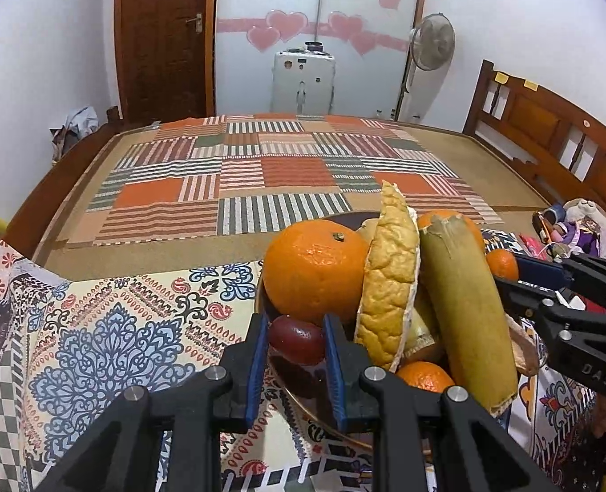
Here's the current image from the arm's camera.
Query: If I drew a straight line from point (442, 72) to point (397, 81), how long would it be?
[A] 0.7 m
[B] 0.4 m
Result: [B] 0.4 m
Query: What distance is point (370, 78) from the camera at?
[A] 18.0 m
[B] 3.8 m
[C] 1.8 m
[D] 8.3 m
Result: [C] 1.8 m
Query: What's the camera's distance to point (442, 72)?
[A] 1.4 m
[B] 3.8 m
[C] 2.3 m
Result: [A] 1.4 m
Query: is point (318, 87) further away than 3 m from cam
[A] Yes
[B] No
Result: [B] No
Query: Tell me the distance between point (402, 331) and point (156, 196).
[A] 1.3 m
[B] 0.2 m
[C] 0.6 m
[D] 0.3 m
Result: [C] 0.6 m
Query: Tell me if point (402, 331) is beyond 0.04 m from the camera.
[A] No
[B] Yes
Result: [B] Yes
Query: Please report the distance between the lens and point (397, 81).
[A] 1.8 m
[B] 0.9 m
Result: [A] 1.8 m
